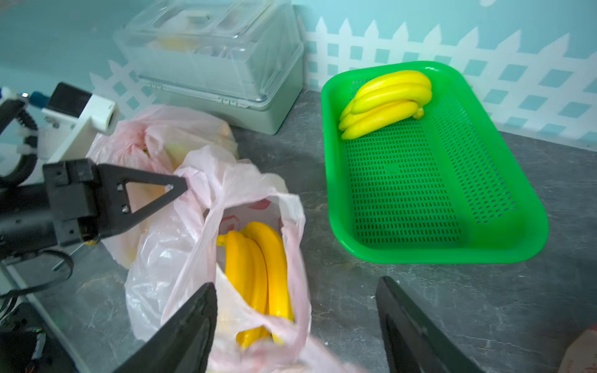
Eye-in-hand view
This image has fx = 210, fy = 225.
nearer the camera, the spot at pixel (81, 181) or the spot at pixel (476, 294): the spot at pixel (81, 181)
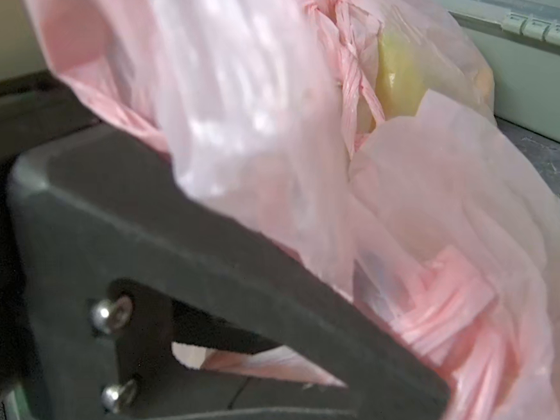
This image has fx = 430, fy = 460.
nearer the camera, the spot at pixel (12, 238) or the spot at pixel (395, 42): the spot at pixel (12, 238)
